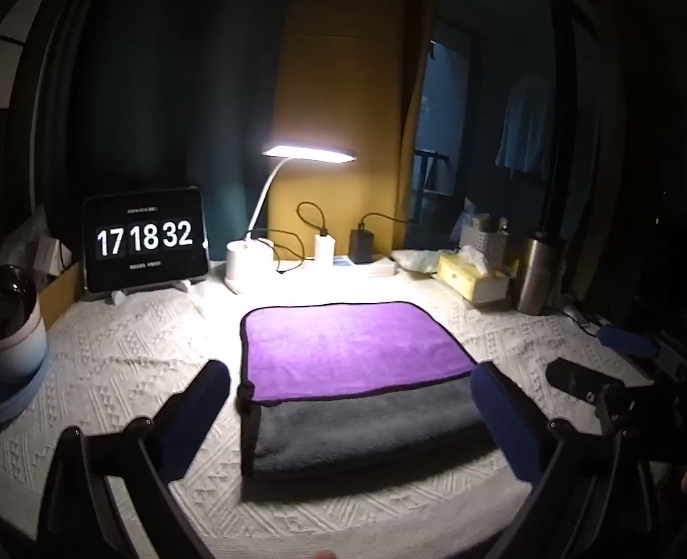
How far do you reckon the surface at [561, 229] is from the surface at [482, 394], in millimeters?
1390

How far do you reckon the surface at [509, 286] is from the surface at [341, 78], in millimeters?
588

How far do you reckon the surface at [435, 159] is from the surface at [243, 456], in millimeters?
2799

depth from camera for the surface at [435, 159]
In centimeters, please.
249.0

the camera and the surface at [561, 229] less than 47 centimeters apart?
No

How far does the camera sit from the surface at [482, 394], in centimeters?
9.6

